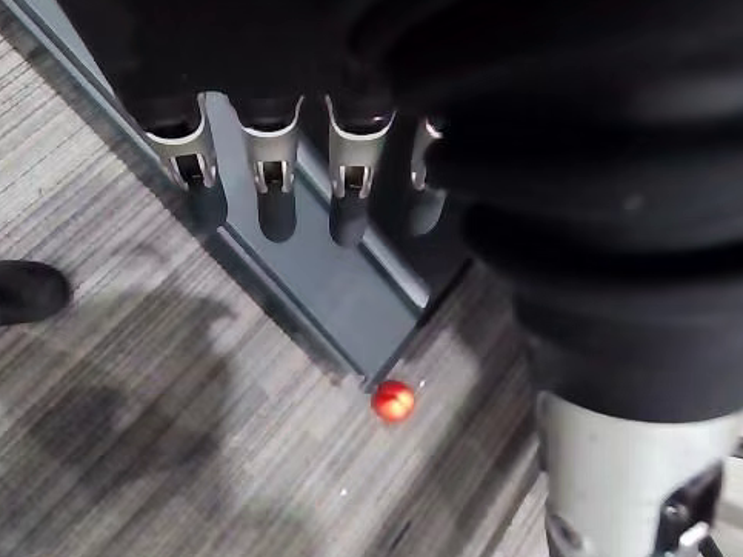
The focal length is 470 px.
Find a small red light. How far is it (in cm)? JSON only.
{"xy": [393, 400], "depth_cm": 71.4}
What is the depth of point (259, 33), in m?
0.069
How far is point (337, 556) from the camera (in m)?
0.729
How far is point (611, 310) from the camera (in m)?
0.064
